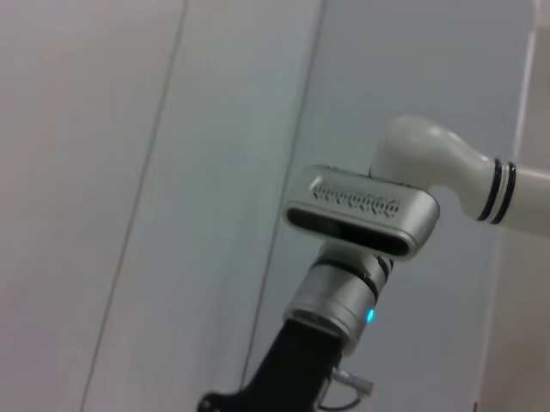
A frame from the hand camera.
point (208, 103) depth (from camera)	71 centimeters
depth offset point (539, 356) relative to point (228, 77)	109 centimeters
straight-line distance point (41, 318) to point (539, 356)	179 centimeters
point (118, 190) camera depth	60 centimeters
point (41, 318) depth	54 centimeters
